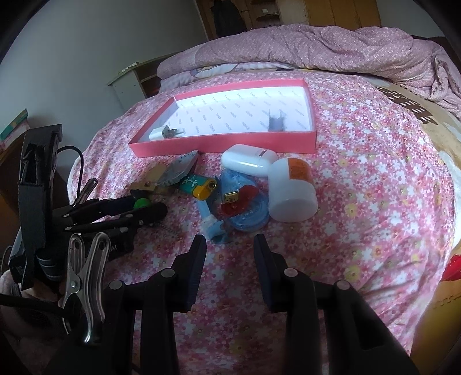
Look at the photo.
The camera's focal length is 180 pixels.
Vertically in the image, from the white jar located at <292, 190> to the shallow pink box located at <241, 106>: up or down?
up

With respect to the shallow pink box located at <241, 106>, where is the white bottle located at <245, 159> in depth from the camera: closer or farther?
closer

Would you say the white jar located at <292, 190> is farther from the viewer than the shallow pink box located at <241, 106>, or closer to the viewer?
closer

